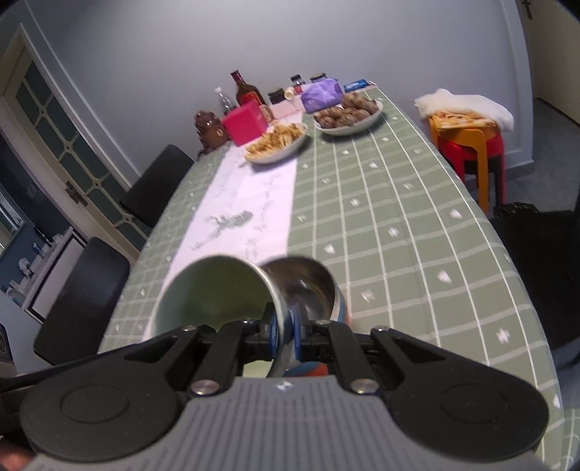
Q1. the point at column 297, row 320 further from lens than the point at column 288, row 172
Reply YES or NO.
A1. NO

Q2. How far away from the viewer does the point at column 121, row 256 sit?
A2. Approx. 74.0 centimetres

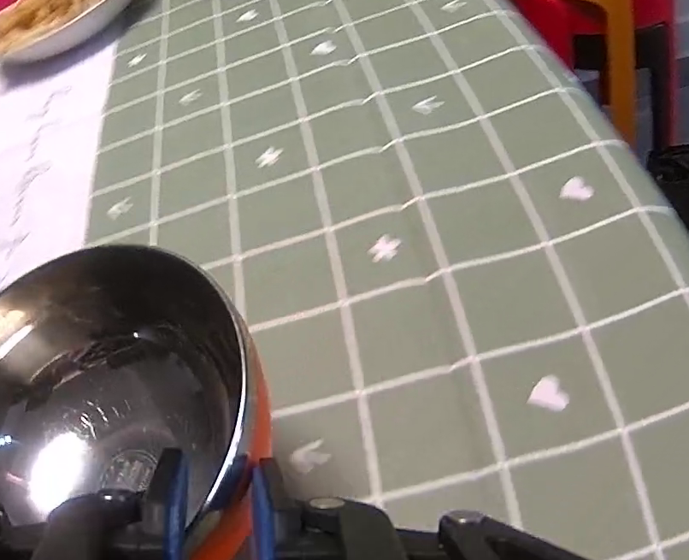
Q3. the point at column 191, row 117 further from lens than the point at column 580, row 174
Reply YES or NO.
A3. YES

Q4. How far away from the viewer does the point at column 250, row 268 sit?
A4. Approx. 32.0 centimetres

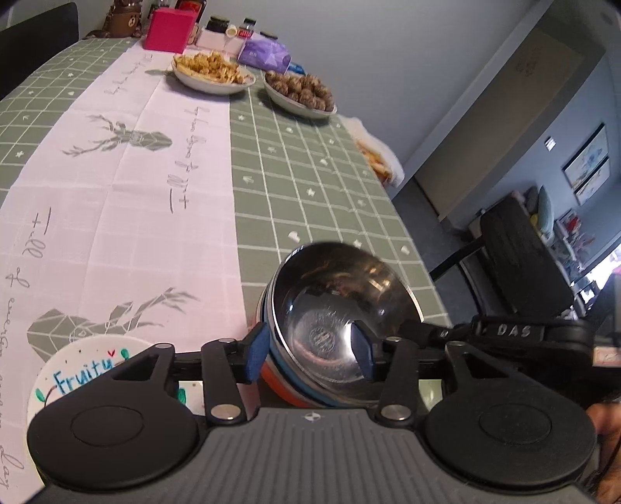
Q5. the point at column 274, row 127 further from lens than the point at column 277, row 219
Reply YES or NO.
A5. YES

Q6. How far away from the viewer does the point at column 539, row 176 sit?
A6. Approx. 201.5 centimetres

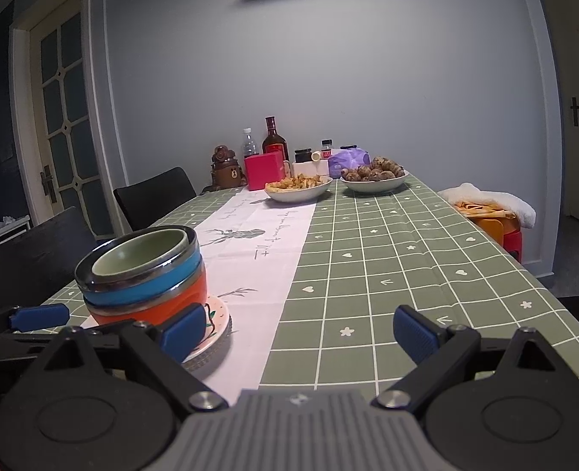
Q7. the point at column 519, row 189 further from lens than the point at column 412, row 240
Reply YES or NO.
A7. YES

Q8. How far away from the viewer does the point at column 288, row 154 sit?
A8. Approx. 127.5 centimetres

